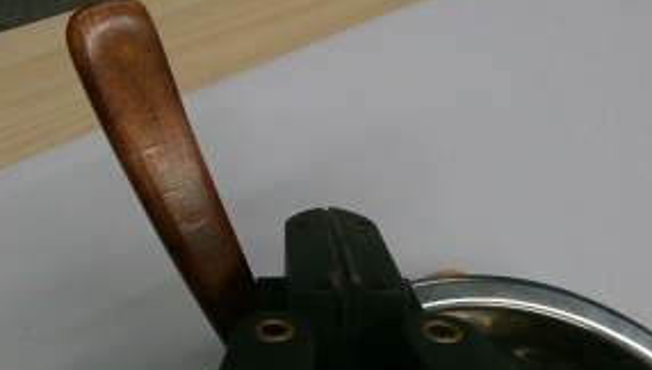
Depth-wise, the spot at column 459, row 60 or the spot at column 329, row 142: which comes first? The spot at column 329, row 142
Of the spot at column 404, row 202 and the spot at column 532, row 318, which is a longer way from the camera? The spot at column 404, row 202
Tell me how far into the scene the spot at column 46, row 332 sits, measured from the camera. 14.2 cm
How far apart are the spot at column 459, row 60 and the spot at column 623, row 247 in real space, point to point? 10.3 cm
